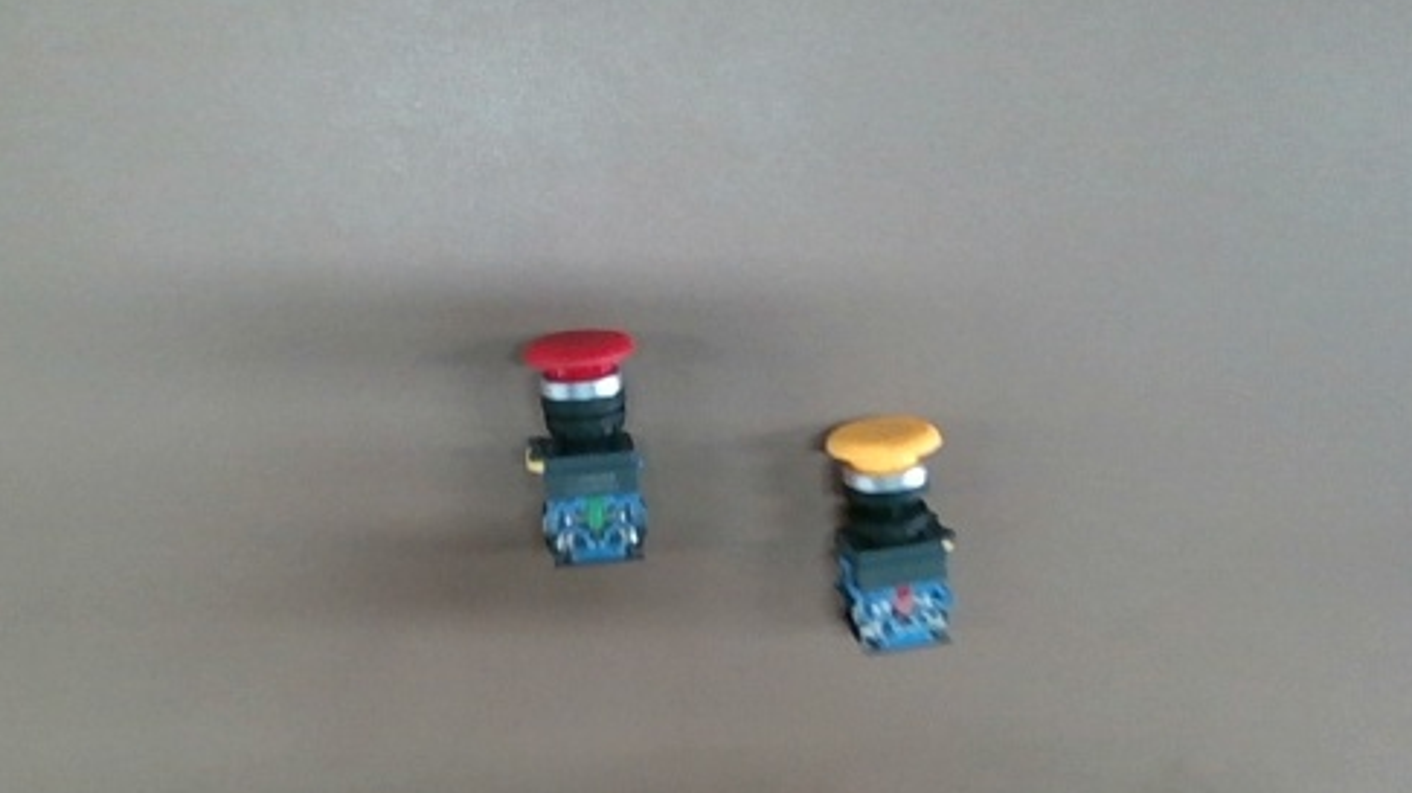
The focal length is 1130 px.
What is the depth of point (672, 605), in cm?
42.4
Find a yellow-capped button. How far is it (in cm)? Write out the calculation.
Pixel: (887, 445)
Opposite edges: (826, 445), (939, 445)
Size in the image = 939 − 826 = 113 px
Physical size ≈ 3.8 cm
Depth = focal length × physical size / size in the image = 1130 × 3.8 / 113 = 38.0 cm
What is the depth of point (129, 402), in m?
0.400
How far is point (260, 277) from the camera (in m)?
0.391
